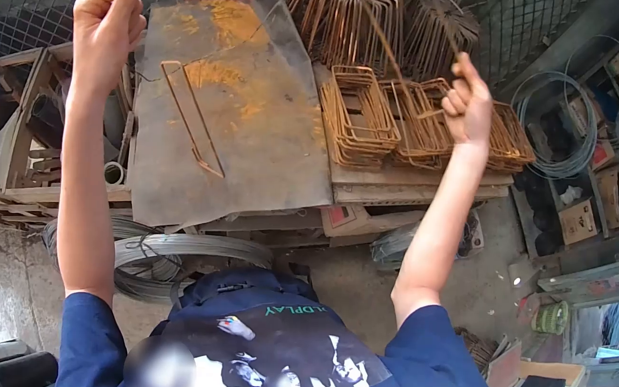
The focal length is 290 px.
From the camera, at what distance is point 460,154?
0.368 meters

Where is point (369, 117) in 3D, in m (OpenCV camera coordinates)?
(0.131, -0.161, 0.606)

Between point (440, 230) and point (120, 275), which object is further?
point (120, 275)

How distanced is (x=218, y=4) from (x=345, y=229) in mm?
709

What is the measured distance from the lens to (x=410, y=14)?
25.01 inches

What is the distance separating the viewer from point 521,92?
1652mm

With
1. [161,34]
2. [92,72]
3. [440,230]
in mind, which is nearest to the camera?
[92,72]

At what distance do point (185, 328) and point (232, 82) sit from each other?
1.612ft

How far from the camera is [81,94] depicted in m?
0.169

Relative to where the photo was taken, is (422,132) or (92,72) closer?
(92,72)

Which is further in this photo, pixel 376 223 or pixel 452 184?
pixel 376 223

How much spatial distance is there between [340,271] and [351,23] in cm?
128.2

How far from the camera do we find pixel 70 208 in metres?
0.211

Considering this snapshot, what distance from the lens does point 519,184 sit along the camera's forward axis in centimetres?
203.2

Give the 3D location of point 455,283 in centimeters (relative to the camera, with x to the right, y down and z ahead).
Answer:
(100.5, 61.3, 175.1)

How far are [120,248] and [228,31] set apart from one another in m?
0.693

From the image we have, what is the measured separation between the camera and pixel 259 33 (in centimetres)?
64.8

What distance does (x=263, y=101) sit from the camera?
22.79 inches

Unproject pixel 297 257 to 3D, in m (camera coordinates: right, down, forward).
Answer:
(-0.054, 0.328, 1.476)

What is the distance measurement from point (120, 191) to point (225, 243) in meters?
0.374

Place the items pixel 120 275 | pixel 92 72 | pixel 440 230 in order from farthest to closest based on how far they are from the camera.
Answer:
pixel 120 275 > pixel 440 230 > pixel 92 72

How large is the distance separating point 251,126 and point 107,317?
419 mm

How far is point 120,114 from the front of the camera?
950 mm
